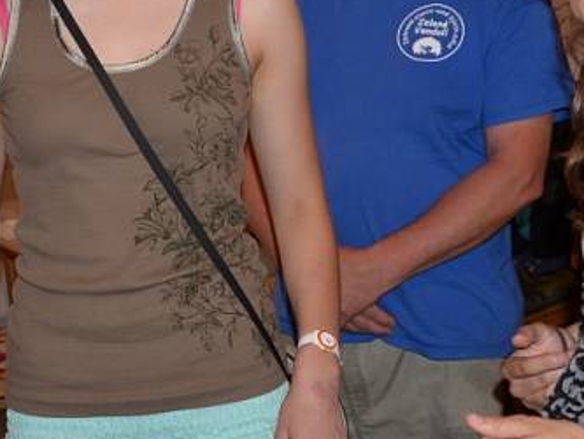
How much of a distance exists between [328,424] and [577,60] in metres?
0.59

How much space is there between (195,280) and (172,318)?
6cm

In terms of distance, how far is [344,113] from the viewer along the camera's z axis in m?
2.41

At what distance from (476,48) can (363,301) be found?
0.56m

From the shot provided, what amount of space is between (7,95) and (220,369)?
488 mm

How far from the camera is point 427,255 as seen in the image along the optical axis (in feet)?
7.63

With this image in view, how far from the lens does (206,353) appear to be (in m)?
1.59

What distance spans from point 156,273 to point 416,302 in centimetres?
95

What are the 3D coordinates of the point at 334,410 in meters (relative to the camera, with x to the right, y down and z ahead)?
(0.06, 0.27, 1.64)

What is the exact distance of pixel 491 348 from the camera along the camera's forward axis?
95.5 inches

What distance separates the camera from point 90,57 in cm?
153

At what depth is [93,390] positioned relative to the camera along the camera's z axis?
1577 millimetres

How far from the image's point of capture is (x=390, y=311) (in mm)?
2432

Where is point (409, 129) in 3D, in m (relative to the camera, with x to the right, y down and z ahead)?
(0.24, -0.19, 2.39)

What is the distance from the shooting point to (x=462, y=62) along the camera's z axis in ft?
7.71

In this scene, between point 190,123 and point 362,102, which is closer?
point 190,123

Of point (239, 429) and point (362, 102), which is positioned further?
point (362, 102)

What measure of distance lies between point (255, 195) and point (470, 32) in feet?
1.82

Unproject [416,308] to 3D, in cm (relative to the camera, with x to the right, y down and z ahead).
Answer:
(25, 18, 240)

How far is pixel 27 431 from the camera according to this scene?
1616mm

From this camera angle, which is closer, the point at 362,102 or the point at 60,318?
the point at 60,318
